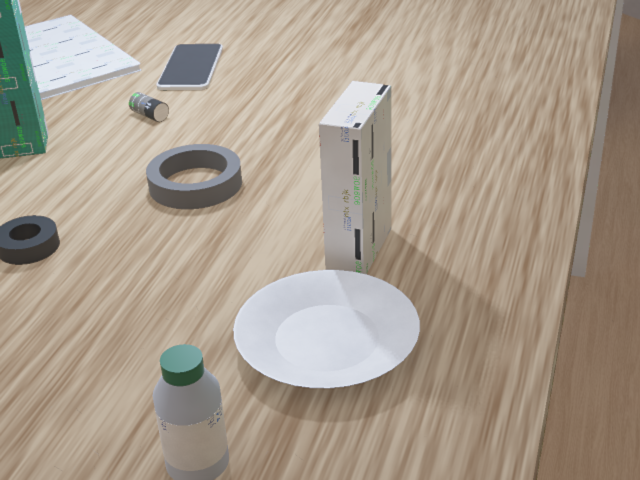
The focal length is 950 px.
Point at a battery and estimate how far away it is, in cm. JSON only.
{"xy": [148, 107], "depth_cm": 119.7}
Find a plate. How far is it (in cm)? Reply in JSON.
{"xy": [326, 328], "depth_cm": 84.5}
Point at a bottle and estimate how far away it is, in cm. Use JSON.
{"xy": [190, 416], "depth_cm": 66.8}
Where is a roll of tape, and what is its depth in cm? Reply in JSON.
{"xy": [35, 244], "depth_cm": 95.0}
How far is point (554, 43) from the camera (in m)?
1.365
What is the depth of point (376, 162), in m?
0.885
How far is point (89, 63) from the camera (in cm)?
134.7
